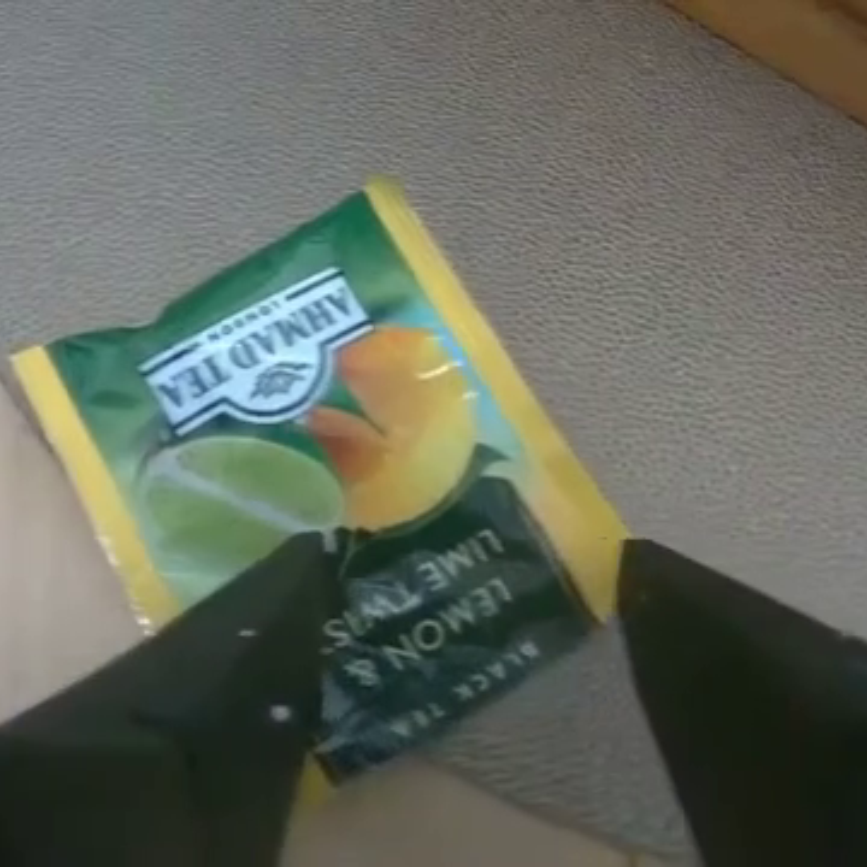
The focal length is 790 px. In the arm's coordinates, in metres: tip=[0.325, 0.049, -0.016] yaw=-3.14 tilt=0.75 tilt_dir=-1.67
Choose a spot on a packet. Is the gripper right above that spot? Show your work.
Packet: at (314, 405)
Going straight down, the gripper lands at: (482, 571)
Offset right in the picture ≈ -0.024 m
Offset up in the picture ≈ 0.023 m
Picture right, in the arm's axes = (cos(yaw), sin(yaw)) = (cos(-3.14), sin(-3.14)) = (-1.000, -0.002)
Picture up, in the arm's axes = (-sin(yaw), cos(yaw)) = (0.002, -1.000)
Move = offset right × picture right + offset up × picture up = -0.024 × (-1.000, -0.002) + 0.023 × (0.002, -1.000) = (0.024, -0.023) m
Target = tip + move = (0.325, 0.049) + (0.024, -0.023) = (0.349, 0.026) m
Length of the move = √(0.024² + (-0.023)²) = 0.033 m
Lined up (within 0.02 m)? 0.033 ≥ 0.02, so no
